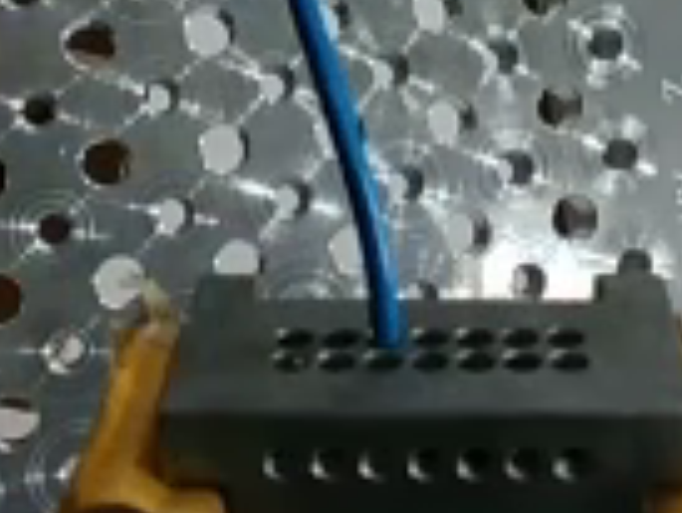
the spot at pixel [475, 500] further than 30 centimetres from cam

nope

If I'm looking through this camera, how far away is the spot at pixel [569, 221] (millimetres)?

265 millimetres

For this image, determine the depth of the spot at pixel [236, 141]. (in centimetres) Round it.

25 centimetres

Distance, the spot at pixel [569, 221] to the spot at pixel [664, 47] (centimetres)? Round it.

4 centimetres

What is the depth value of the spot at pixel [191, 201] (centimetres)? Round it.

25 centimetres

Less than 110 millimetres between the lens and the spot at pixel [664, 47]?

nope

